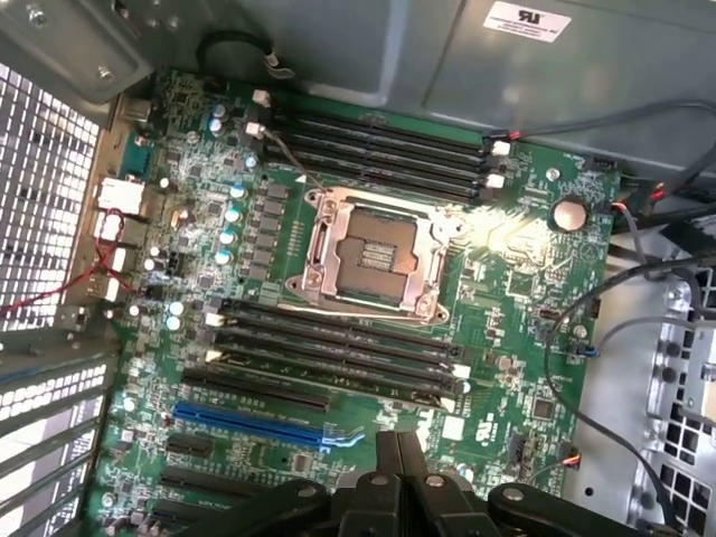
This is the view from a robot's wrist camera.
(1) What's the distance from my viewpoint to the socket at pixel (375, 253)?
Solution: 27.4 cm
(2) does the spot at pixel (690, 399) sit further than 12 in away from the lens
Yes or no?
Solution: no
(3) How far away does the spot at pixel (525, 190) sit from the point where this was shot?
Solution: 27.9 cm
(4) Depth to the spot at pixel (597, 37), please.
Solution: 17.2 cm
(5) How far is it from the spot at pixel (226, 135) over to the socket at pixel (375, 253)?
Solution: 12.0 cm
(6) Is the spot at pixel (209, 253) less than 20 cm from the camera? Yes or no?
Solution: no
